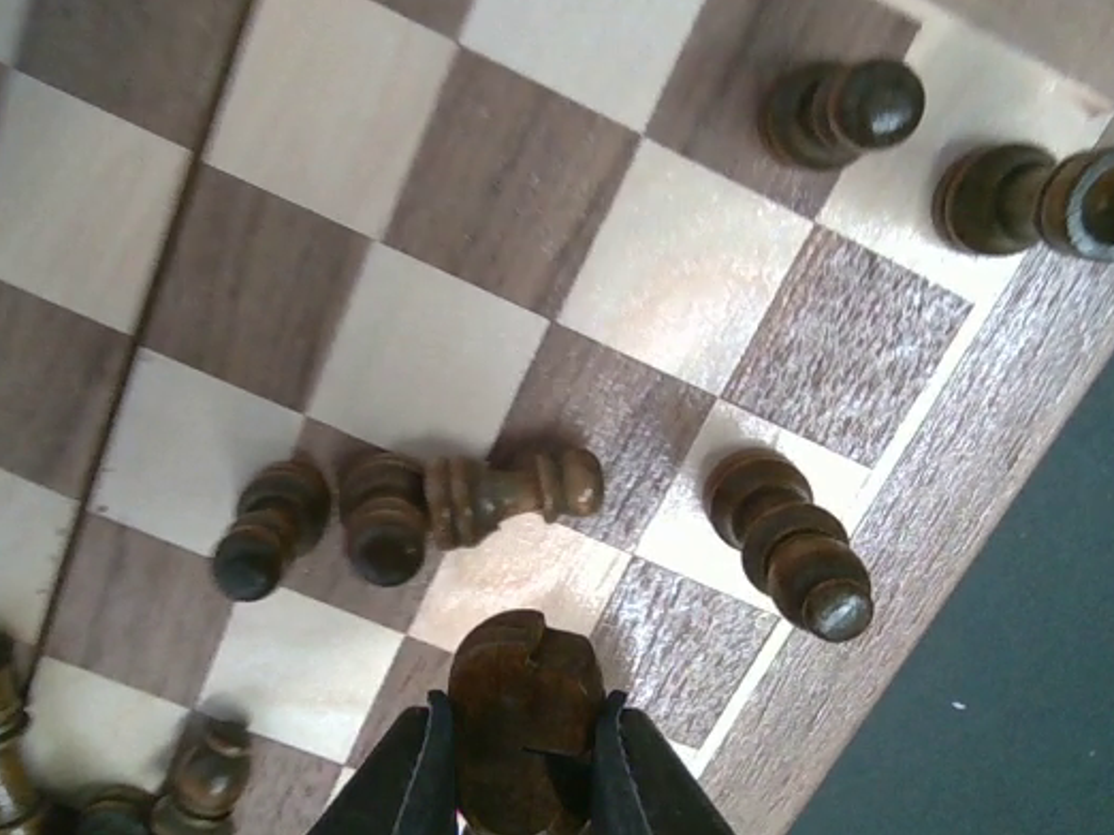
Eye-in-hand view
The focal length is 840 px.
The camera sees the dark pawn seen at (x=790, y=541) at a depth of 4.4 inches.
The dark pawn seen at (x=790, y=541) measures 0.6 inches across.
